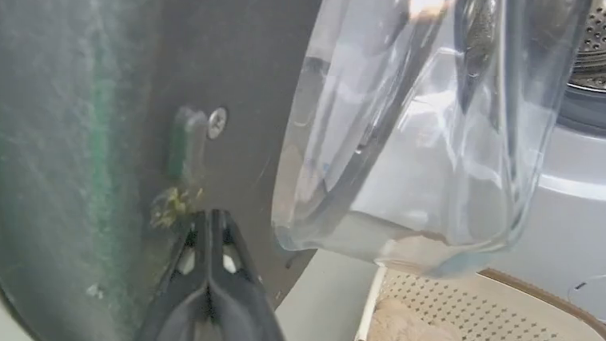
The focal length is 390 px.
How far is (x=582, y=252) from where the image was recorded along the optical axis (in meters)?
0.611

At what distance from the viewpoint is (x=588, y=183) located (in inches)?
22.10

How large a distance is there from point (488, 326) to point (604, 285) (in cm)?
18.8

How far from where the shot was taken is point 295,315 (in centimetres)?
61.2

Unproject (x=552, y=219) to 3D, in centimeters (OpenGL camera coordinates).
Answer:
(33.2, -6.8, -59.2)

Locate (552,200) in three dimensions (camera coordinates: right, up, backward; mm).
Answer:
(320, -41, -574)

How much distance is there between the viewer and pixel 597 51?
776 mm

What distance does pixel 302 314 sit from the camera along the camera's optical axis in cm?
62.1

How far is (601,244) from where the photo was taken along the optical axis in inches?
23.37

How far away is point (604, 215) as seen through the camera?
56.3cm

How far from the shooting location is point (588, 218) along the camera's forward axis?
1.882 ft

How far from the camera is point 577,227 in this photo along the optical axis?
58.7cm

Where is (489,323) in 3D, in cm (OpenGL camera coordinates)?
(26.0, -21.8, -59.2)

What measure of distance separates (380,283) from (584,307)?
39.7 cm
